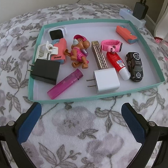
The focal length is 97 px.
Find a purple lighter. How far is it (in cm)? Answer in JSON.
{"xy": [65, 84], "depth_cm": 18.5}
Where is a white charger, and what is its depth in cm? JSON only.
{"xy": [106, 80], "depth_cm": 16.7}
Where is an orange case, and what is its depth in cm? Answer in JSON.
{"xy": [126, 34], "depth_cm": 23.6}
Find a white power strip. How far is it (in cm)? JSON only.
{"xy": [130, 15], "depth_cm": 28.7}
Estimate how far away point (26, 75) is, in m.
0.213
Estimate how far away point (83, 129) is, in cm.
15.4
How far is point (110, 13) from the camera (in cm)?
33.0
